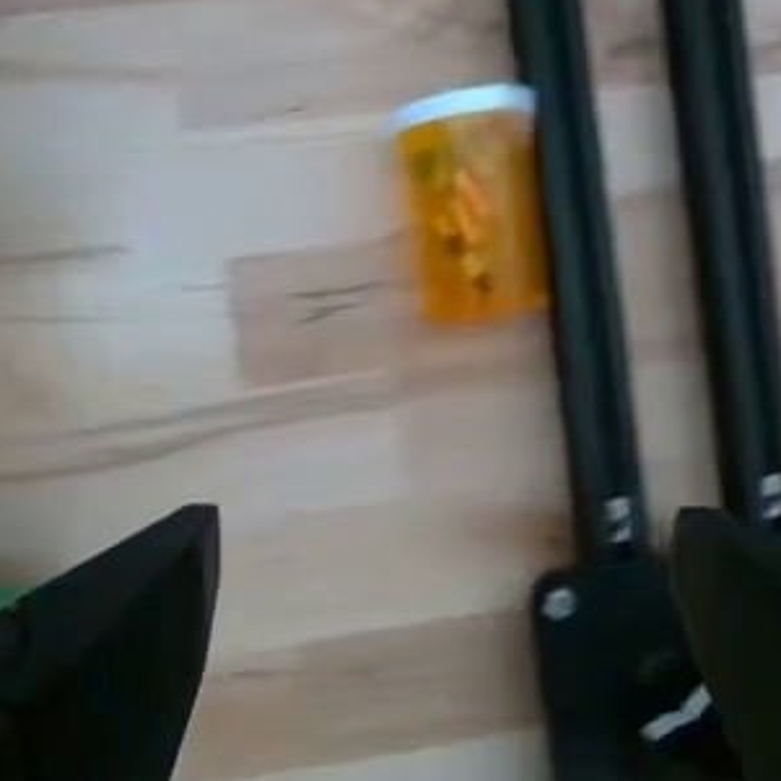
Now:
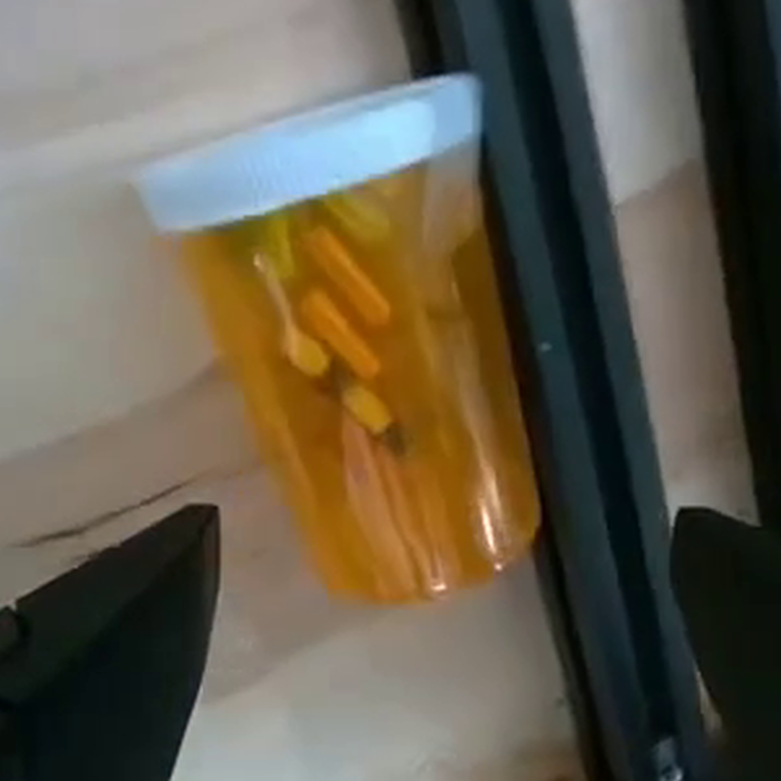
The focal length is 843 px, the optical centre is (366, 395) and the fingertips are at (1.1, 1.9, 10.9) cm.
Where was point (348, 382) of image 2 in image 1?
[464, 246]
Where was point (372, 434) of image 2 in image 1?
[472, 278]
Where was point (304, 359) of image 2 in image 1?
[445, 230]
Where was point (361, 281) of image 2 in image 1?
[476, 195]
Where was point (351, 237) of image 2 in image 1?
[474, 174]
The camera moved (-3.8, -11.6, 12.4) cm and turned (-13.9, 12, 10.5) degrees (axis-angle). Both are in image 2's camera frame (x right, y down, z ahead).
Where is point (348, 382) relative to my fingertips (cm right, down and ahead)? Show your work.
Match in image 1: (464, 246)
Lens distortion: small
Corrected for the turn = (464, 246) rotated by (13.9, -12, -10.5) degrees = (237, 21)
Shift in y = 21 - 382 = -361 px
Pixels from centre = 21 - 395 = -374 px
Depth = (focal length × move down - pixels from centre × move ahead) / shift = (843 × (-11.6) - (-374) × 12.4) / (-361) = (-9778.8 - (-4637.6)) / (-361) = -5141.2 / (-361) = 14.2 cm
Right of the camera = (x - centre x) × depth / focal length = (348 - 366) × 14.2 / 843 = -0.3 cm
Down from the camera = (y - centre y) × depth / focal length = (382 - 395) × 14.2 / 843 = -0.2 cm
From the fingertips = (right, down, depth) - fingertips = (-0.3, -0.2, 14.2) - (1.1, 1.9, 10.9) = (-1.4, -2.1, 3.3) cm
Would the fingertips close on that exact spot? no
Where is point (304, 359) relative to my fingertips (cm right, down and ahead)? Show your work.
Match in image 1: (445, 230)
Lens distortion: small
Corrected for the turn = (445, 230) rotated by (13.9, -12, -10.5) degrees = (213, 5)
Shift in y = 5 - 359 = -354 px
Pixels from centre = 5 - 395 = -390 px
Depth = (focal length × move down - pixels from centre × move ahead) / shift = (843 × (-11.6) - (-390) × 12.4) / (-354) = (-9778.8 - (-4836)) / (-354) = -4942.8 / (-354) = 14.0 cm
Right of the camera = (x - centre x) × depth / focal length = (304 - 366) × 14.0 / 843 = -1.0 cm
Down from the camera = (y - centre y) × depth / focal length = (359 - 395) × 14.0 / 843 = -0.6 cm
From the fingertips = (right, down, depth) - fingertips = (-1.0, -0.6, 14.0) - (1.1, 1.9, 10.9) = (-2.1, -2.5, 3.1) cm
Would the fingertips close on that exact spot? no
